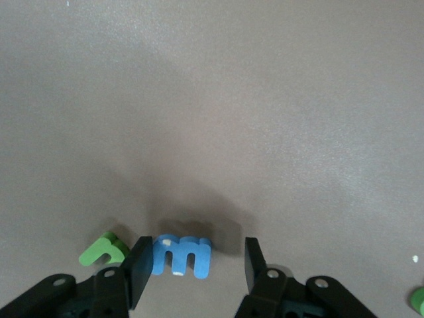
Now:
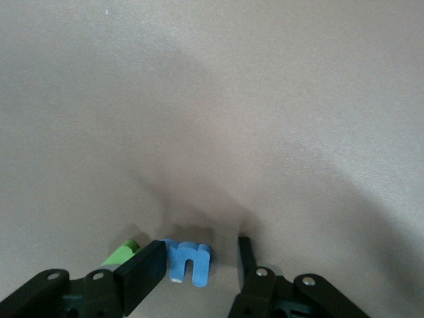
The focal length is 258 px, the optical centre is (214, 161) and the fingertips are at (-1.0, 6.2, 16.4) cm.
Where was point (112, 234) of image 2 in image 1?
[87, 226]
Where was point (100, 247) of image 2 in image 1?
[74, 240]
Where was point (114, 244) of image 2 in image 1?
[90, 236]
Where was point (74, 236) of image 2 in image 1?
[45, 230]
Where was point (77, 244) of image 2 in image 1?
[49, 238]
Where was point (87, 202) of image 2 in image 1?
[57, 195]
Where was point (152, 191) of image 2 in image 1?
[130, 184]
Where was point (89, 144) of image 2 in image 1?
[56, 136]
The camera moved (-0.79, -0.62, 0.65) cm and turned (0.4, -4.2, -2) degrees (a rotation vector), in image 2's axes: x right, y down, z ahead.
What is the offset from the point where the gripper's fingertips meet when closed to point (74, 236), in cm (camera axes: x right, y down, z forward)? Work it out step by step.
In image 1: (45, 230)
Lens distortion: small
Corrected for the turn = (45, 230) rotated by (-0.4, 4.2, 2) degrees = (68, 223)
Shift in y = 223 - 236 = -13 px
Pixels from centre = 223 - 161 = 62 px
Depth = (focal length * move down - pixels from centre * move ahead) / shift = (258 * (-0.62) - 62 * 0.65) / (-13) = (-159.96 - 40.3) / (-13) = -200.26 / (-13) = 15.4 cm
Right of the camera = (x - centre x) * depth / focal length = (74 - 214) * 15.4 / 258 = -8.4 cm
Down from the camera = (y - centre y) * depth / focal length = (236 - 161) * 15.4 / 258 = 4.5 cm
From the fingertips = (right, down, depth) - fingertips = (-8.4, 4.5, 15.4) - (-1.0, 6.2, 16.4) = (-7.4, -1.7, -1.0) cm
Would the fingertips close on that exact spot? no
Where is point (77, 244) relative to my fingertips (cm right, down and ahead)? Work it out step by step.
In image 1: (49, 238)
Lens distortion: small
Corrected for the turn = (49, 238) rotated by (-0.4, 4.2, 2) degrees = (72, 231)
Shift in y = 231 - 244 = -13 px
Pixels from centre = 231 - 161 = 70 px
Depth = (focal length * move down - pixels from centre * move ahead) / shift = (258 * (-0.62) - 70 * 0.65) / (-13) = (-159.96 - 45.5) / (-13) = -205.46 / (-13) = 15.8 cm
Right of the camera = (x - centre x) * depth / focal length = (77 - 214) * 15.8 / 258 = -8.4 cm
Down from the camera = (y - centre y) * depth / focal length = (244 - 161) * 15.8 / 258 = 5.1 cm
From the fingertips = (right, down, depth) - fingertips = (-8.4, 5.1, 15.8) - (-1.0, 6.2, 16.4) = (-7.4, -1.1, -0.6) cm
Would the fingertips close on that exact spot? no
